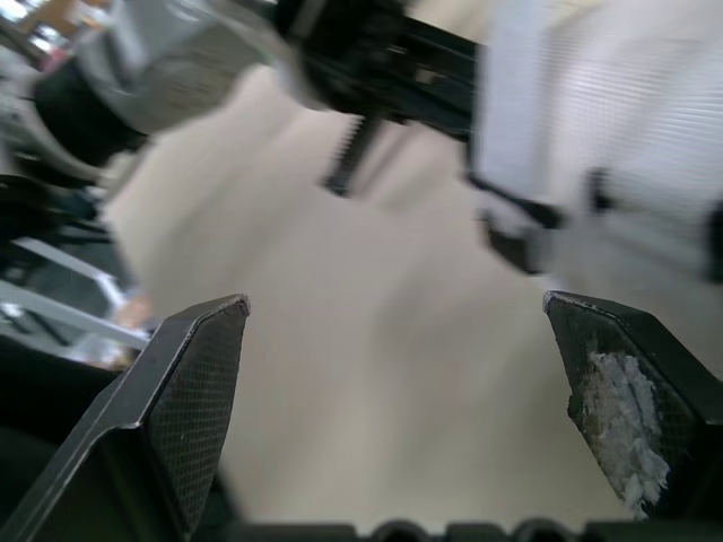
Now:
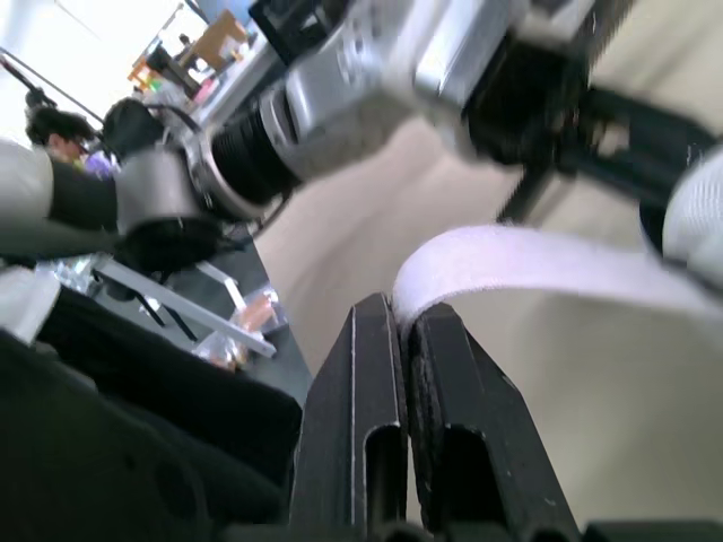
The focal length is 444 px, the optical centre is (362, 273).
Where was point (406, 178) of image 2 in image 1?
[261, 140]
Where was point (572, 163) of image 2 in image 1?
[392, 100]
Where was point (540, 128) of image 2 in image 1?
[356, 60]
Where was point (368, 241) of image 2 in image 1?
[223, 206]
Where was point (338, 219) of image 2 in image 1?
[193, 187]
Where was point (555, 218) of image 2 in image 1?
[396, 167]
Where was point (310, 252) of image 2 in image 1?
[164, 223]
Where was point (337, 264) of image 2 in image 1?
[191, 233]
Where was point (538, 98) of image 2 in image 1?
[352, 30]
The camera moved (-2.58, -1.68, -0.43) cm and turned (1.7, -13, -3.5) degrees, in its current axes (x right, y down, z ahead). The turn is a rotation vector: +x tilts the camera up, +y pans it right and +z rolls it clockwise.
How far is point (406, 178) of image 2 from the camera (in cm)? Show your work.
Same point in image 1: (261, 140)
Lens distortion: small
Without the rotation = (261, 140) rotated by (-1.7, 13, 3.5) degrees = (371, 154)
Shift in x = 371 - 406 = -35 px
Pixels from centre = 371 - 362 = 9 px
Depth = (focal length · move right - pixels from centre · move ahead) / shift = (444 · (-2.58) - 9 · (-0.43)) / (-35) = (-1145.52 - (-3.87)) / (-35) = -1141.65 / (-35) = 32.6 cm
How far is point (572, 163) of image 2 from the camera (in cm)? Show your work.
Same point in image 1: (392, 100)
Lens distortion: small
Without the rotation = (392, 100) rotated by (-1.7, 13, 3.5) degrees = (506, 113)
Shift in x = 506 - 572 = -66 px
Pixels from centre = 506 - 362 = 144 px
Depth = (focal length · move right - pixels from centre · move ahead) / shift = (444 · (-2.58) - 144 · (-0.43)) / (-66) = (-1145.52 - (-61.92)) / (-66) = -1083.6 / (-66) = 16.4 cm
